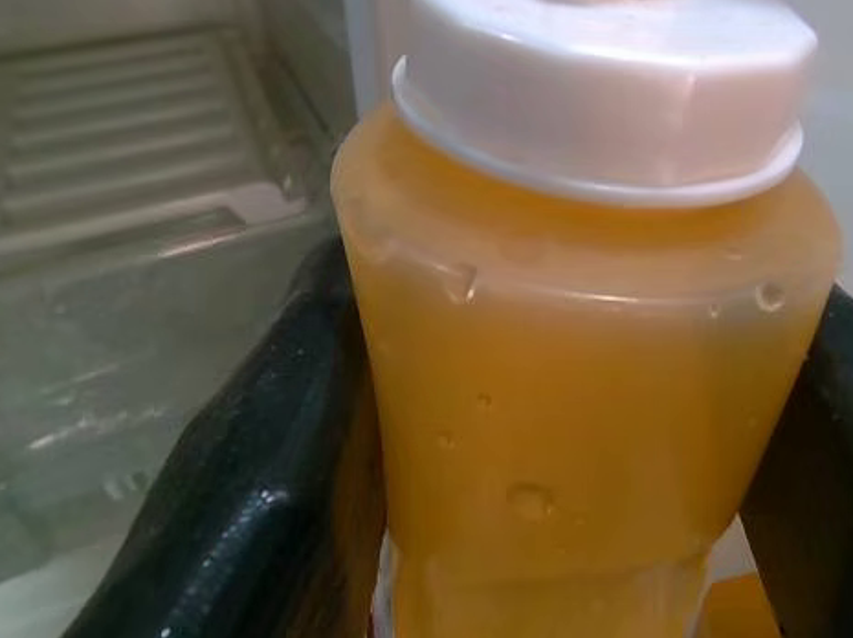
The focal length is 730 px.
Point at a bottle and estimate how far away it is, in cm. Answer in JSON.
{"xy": [593, 248], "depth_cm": 5.7}
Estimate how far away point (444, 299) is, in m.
0.057
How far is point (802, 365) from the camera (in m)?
0.066
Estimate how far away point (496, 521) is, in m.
0.068
